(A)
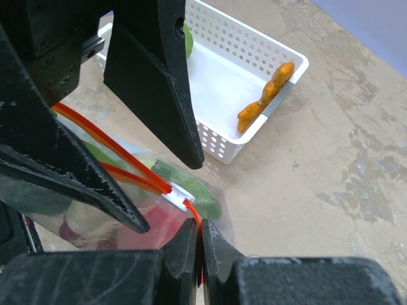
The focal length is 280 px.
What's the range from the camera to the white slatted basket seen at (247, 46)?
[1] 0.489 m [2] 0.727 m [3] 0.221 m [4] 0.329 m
1

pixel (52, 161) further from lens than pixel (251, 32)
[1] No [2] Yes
1

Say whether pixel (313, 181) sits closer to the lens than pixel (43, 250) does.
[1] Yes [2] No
2

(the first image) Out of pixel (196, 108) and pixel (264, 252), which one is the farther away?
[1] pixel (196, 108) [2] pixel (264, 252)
1

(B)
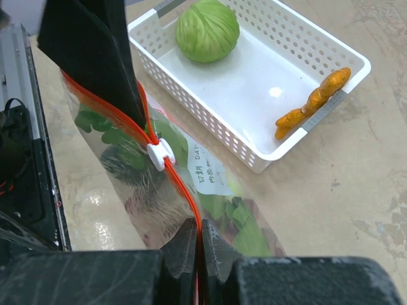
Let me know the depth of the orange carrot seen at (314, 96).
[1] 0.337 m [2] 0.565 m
1

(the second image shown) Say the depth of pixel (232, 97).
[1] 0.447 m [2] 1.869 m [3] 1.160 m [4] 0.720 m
1

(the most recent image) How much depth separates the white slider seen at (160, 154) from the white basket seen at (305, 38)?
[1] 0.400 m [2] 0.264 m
2

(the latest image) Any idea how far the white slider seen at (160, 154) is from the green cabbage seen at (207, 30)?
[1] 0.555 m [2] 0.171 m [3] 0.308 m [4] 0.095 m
3

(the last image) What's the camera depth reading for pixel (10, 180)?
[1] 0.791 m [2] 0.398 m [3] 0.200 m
2

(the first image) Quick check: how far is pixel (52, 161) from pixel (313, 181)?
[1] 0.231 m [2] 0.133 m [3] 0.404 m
3

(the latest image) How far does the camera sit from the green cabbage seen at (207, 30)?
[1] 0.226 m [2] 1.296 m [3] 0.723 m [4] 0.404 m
4

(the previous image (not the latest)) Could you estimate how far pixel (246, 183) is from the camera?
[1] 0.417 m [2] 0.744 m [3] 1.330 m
1

